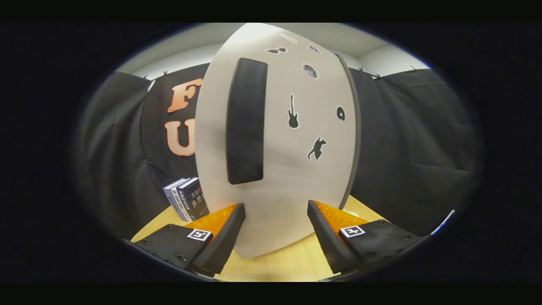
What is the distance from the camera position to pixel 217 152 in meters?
0.132

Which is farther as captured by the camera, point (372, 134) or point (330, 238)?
point (372, 134)

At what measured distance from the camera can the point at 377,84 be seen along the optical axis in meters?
0.701

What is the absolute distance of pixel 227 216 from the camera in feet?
0.380

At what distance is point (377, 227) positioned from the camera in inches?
2.60

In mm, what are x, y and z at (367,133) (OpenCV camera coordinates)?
(625, -189, 775)

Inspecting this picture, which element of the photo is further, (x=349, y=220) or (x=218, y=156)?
(x=218, y=156)

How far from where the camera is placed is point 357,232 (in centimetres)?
6.8

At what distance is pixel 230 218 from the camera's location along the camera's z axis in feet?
0.366

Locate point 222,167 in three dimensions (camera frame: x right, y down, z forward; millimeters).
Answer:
(-54, 11, 138)

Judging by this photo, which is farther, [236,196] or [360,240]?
[236,196]

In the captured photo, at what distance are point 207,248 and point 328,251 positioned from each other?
0.083 meters

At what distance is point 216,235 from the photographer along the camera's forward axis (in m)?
0.079

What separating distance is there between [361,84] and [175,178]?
149.5 centimetres

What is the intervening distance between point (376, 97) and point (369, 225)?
1.104 m

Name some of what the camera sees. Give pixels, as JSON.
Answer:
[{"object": "black handle", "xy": [246, 123]}, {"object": "cloth wall", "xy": [406, 140]}, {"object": "door", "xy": [280, 169]}, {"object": "worktop", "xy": [275, 264]}, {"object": "guitar", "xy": [293, 112]}, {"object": "cat", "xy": [317, 148]}]

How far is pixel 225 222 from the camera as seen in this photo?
0.339 ft

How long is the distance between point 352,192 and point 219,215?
97.7cm
